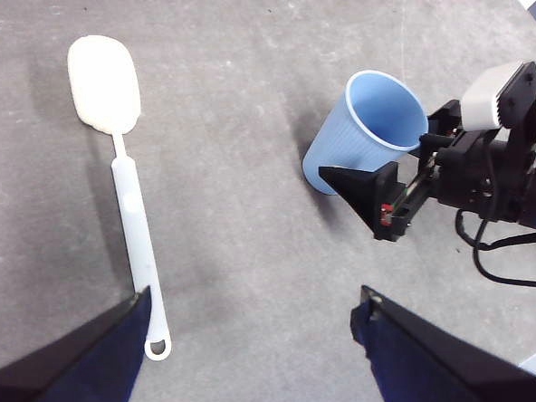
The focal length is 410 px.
Prompt: Is the blue cup left or right of the robot hand? Return JSON.
Response: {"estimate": "right"}

Prompt: quick check: the cup brush left or right of the tool tip
Return JSON.
Response: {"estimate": "left"}

Prompt: how far forward along the tool axis is the cup brush relative to the finger tips
Answer in inches. Roughly is fine. Return JSON.
Response: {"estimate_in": 7}

Prompt: Teleop check — nudging the hand 15 in forward, would it still be short of the blue cup? Return JSON.
Response: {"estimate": false}

